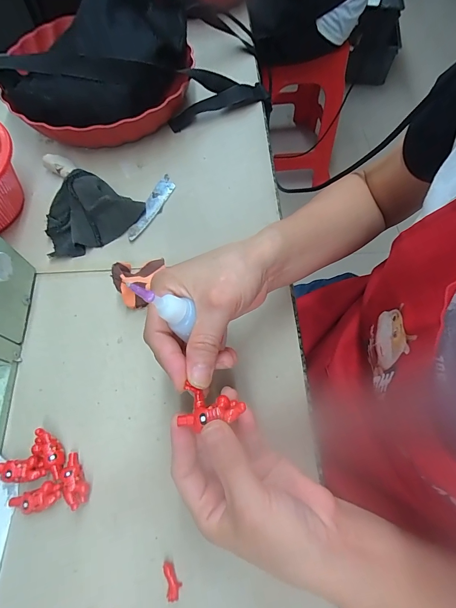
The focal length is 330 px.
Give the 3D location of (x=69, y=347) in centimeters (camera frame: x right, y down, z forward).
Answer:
(-15.5, 4.2, 32.0)

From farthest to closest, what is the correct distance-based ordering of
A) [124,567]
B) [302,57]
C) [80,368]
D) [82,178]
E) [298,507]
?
1. [302,57]
2. [82,178]
3. [80,368]
4. [124,567]
5. [298,507]

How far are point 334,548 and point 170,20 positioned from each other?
57.0cm

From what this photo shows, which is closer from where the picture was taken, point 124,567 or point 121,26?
point 124,567

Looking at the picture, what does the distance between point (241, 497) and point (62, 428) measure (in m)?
0.18

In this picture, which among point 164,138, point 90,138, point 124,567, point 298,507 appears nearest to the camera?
point 298,507

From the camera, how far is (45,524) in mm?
258

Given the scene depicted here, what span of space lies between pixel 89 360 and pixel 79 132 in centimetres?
26.2

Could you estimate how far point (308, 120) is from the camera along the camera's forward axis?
148.0 cm

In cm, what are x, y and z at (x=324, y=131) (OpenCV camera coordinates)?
(33.1, -59.3, 112.5)

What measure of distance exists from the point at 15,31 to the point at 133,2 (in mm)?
238

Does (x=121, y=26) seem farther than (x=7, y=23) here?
No

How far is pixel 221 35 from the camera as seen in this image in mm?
506

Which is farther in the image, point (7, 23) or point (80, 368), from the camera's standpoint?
point (7, 23)

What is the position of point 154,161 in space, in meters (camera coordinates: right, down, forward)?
(-0.094, -0.182, 0.420)

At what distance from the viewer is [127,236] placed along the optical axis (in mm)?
369

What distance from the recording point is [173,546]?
25.4 cm

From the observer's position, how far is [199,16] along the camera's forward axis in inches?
19.03

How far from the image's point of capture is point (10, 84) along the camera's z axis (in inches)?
14.92

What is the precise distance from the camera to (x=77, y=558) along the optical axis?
25.0 centimetres

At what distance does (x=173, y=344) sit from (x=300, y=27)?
0.94 m

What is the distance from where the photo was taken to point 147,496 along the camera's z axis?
26.8cm
